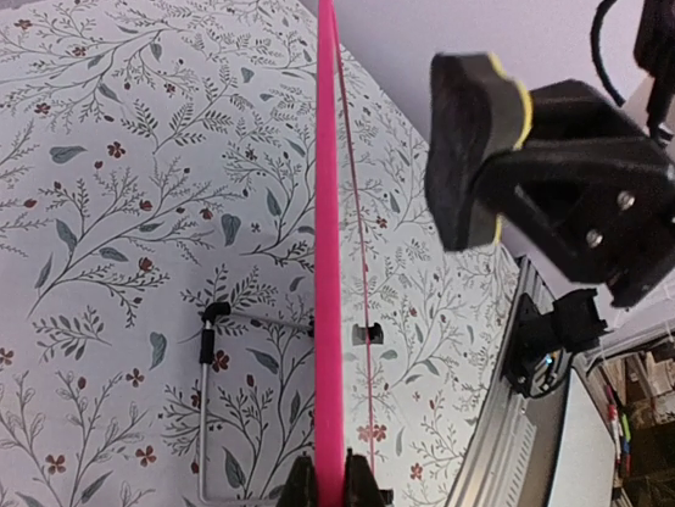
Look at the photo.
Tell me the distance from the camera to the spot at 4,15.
Around 0.282 metres
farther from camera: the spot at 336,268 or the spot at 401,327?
The spot at 401,327
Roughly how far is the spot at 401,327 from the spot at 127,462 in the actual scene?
Around 0.309 metres
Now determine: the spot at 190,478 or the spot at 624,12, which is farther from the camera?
The spot at 624,12
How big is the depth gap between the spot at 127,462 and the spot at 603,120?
Around 0.073 metres
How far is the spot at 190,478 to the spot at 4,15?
Around 0.471 metres
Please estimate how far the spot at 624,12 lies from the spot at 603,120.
Around 0.546 metres
